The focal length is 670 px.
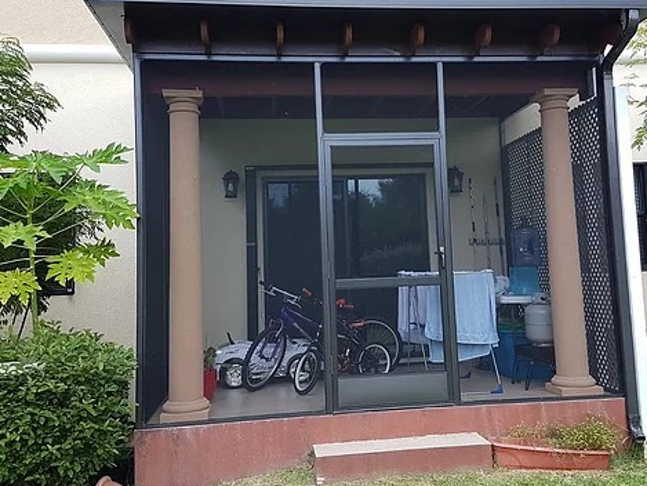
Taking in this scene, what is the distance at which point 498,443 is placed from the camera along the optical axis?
4.28 meters

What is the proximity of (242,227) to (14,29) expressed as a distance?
2741mm

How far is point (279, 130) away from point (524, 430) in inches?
150

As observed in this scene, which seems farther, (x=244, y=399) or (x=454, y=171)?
(x=454, y=171)

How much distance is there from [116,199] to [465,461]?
265cm

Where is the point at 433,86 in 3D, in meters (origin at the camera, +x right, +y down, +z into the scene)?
(0.81, -1.14, 4.76)

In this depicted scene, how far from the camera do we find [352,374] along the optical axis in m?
4.50

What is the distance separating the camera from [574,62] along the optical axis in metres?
4.56

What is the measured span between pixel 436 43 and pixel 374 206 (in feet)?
4.38

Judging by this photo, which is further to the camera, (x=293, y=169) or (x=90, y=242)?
(x=293, y=169)

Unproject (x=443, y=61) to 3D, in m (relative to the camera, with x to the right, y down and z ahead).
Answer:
(0.83, -1.25, 4.49)

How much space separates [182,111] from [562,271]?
2886 millimetres

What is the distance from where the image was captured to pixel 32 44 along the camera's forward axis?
5.97 meters

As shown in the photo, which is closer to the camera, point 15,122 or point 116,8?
point 116,8

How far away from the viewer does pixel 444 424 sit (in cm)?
441

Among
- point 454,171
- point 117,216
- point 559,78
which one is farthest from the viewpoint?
point 454,171

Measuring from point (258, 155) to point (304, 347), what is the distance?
2159 millimetres

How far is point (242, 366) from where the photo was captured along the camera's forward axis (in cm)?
577

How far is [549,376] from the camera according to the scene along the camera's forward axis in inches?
209

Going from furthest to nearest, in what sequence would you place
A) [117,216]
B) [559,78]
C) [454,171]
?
[454,171], [559,78], [117,216]

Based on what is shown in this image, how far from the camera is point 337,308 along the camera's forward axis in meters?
4.57

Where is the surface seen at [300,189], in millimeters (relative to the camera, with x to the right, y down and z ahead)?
(-238, -548, 6834)

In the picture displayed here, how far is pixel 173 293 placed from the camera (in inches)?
176
